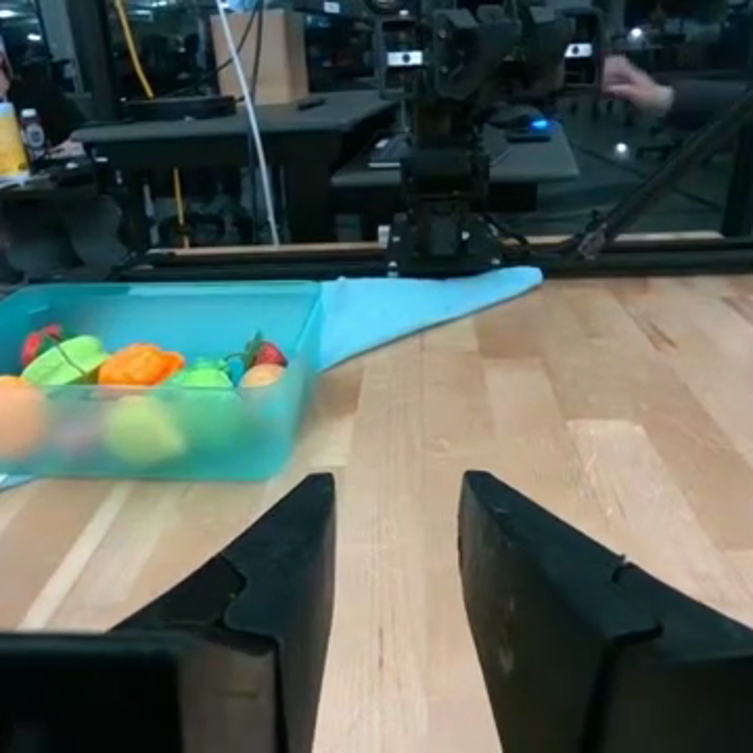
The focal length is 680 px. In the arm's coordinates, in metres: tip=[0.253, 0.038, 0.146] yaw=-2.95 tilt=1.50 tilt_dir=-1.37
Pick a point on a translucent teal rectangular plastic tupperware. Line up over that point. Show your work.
Translucent teal rectangular plastic tupperware: pixel (78, 448)
Where the gripper would land: below the picture
Gap right in the picture ~ -0.172 m
Gap up in the picture ~ 0.258 m
Picture right, in the arm's axes = (cos(yaw), sin(yaw)) = (cos(-2.95), sin(-2.95)) = (-0.982, -0.190)
Picture up, in the arm's axes = (-sin(yaw), cos(yaw)) = (0.190, -0.982)
Move = gap right * picture right + gap up * picture up = -0.172 * (-0.982, -0.190) + 0.258 * (0.190, -0.982) = (0.218, -0.221) m
Goal = tip + move = (0.253, 0.038) + (0.218, -0.221) = (0.471, -0.183) m
Length of the move = sqrt(0.218**2 + (-0.221)**2) = 0.310 m
Already lined up (within 0.02 m)? 0.310 >= 0.02, so no
